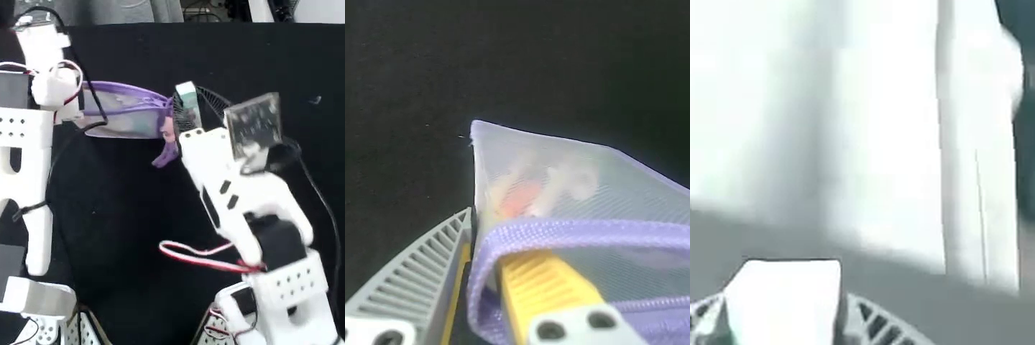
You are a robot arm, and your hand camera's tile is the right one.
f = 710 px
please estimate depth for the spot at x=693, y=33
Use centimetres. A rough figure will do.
The spot at x=693, y=33 has a depth from the camera of 59 cm.

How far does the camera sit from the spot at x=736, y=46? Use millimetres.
The distance between the lens and the spot at x=736, y=46 is 588 mm.

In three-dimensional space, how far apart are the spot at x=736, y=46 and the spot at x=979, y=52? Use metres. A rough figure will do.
The direct distance between the spot at x=736, y=46 and the spot at x=979, y=52 works out to 0.20 m.

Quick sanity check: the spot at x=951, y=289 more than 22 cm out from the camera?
Yes.

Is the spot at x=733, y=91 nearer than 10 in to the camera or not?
No.

